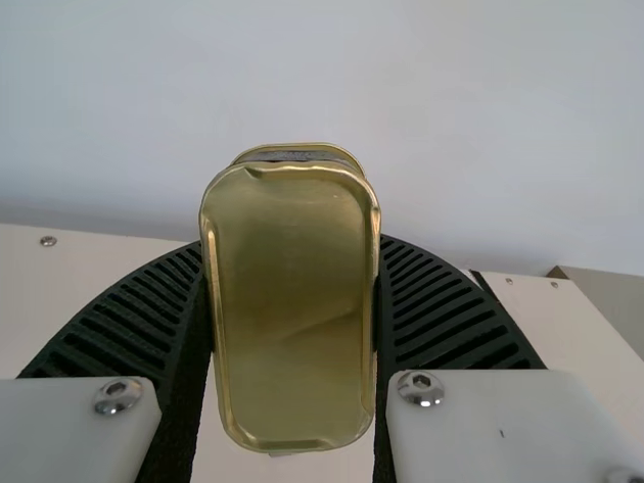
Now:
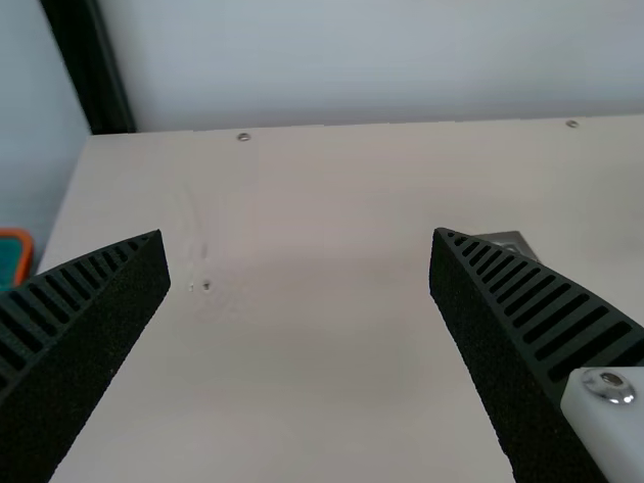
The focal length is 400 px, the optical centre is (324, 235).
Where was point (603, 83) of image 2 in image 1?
[428, 233]
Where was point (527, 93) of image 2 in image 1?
hidden
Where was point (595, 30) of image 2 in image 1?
[422, 193]
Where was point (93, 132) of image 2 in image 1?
out of view
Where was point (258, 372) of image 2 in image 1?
out of view
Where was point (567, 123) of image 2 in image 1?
hidden
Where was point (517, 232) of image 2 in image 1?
hidden
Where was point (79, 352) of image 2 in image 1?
on the gripper
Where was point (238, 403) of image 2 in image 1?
out of view
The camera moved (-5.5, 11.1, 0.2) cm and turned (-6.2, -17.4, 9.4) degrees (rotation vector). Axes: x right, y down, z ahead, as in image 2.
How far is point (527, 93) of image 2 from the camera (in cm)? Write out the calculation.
Same point in image 1: hidden, so can't triangulate
Depth by eye ≈ 58.1 cm
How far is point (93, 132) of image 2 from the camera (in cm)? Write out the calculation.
Same point in image 1: out of view, so can't triangulate
Depth by eye ≈ 43.2 cm
